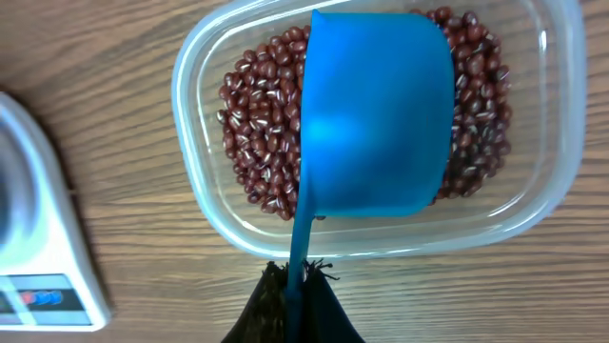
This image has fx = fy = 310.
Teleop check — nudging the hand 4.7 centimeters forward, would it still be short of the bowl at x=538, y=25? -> yes
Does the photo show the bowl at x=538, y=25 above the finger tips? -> Yes
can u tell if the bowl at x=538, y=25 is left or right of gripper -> Right!
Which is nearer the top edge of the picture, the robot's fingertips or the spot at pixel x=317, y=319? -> The robot's fingertips
